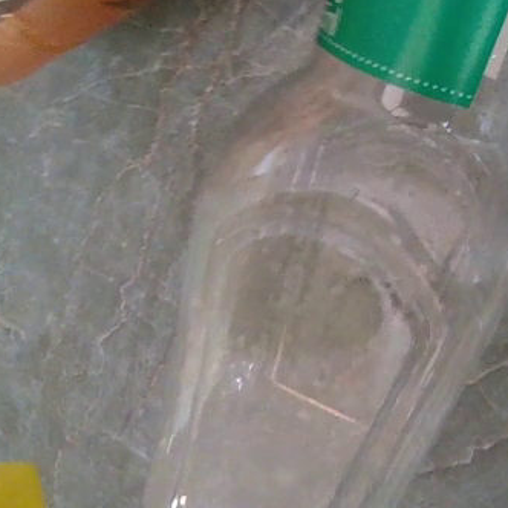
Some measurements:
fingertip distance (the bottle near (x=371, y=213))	1.6 inches
